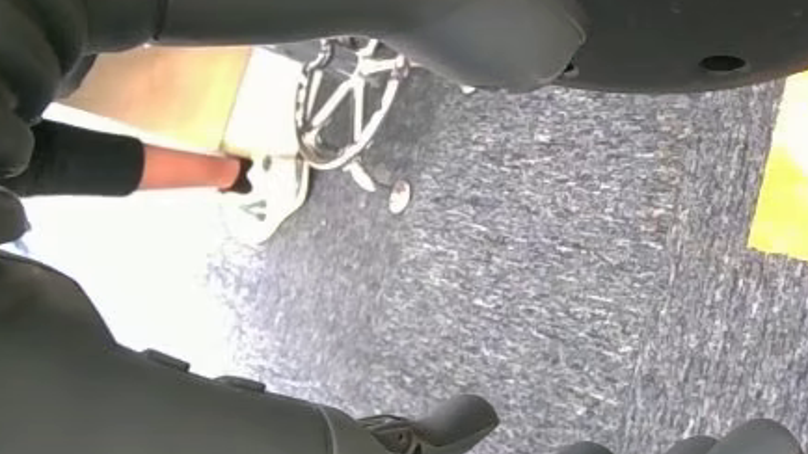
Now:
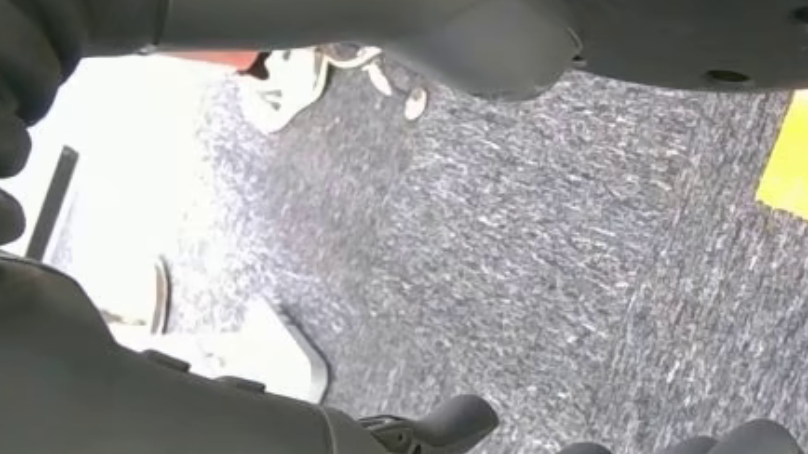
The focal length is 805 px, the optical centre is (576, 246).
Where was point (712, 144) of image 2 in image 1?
[698, 198]
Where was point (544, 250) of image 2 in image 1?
[543, 324]
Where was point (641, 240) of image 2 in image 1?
[639, 302]
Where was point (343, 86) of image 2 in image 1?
[326, 189]
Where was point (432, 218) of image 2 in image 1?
[428, 307]
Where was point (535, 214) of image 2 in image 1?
[530, 291]
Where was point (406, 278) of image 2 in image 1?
[407, 371]
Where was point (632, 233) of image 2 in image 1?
[629, 296]
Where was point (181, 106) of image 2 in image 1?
[167, 229]
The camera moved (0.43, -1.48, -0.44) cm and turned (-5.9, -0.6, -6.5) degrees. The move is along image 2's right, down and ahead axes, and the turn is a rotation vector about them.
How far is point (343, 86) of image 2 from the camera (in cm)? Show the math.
Same point in image 1: (326, 189)
Lens distortion: small
With the camera's turn undone = (326, 189) rotated by (5.9, 0.6, 6.5) degrees = (345, 77)
Parallax in y = 77 - 86 = -9 px, too small to triangulate
Depth: about 152.5 cm
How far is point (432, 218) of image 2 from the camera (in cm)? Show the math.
Same point in image 1: (428, 307)
Lens distortion: small
With the camera's turn undone = (428, 307) rotated by (5.9, 0.6, 6.5) degrees = (436, 208)
Parallax in y = 208 - 218 = -10 px
Pixels from centre = 208 - 246 = -38 px
Depth = (focal length * move down - pixels from centre * move ahead) / parallax = (805 * (-1.48) - (-38) * (-0.44)) / (-10) = (-1191.4 - 16.72) / (-10) = -1208.12 / (-10) = 120.8 cm
